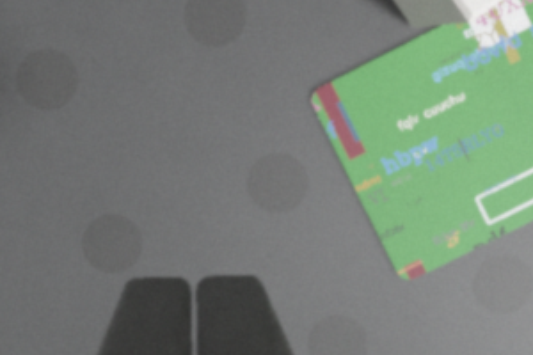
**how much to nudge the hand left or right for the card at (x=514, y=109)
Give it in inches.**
3 in to the right

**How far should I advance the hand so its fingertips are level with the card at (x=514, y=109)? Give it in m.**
about 0.06 m

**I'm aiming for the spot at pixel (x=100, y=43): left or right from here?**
left

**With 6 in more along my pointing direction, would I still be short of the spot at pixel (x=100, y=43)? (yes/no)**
no

